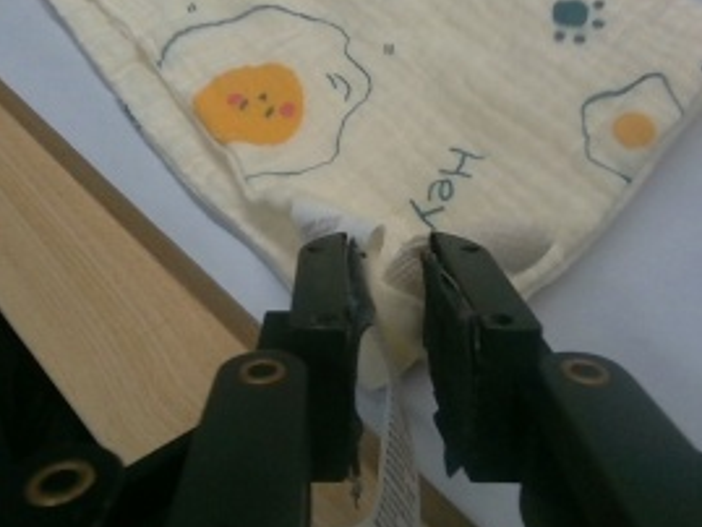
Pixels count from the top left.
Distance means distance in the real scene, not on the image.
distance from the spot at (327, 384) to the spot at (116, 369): 4.5 in.
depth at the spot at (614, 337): 5.8 in.
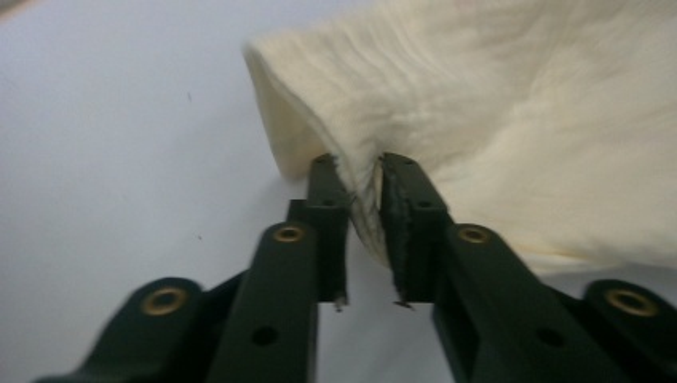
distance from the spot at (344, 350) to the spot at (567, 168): 5.1 in.
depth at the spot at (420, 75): 6.5 in.
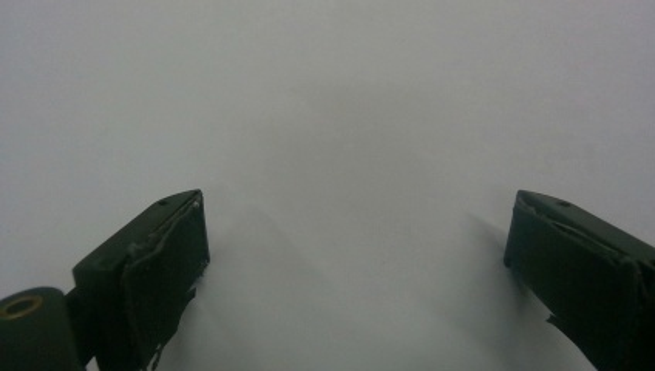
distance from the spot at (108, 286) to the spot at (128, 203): 2.8 in.
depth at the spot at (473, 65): 5.5 in.
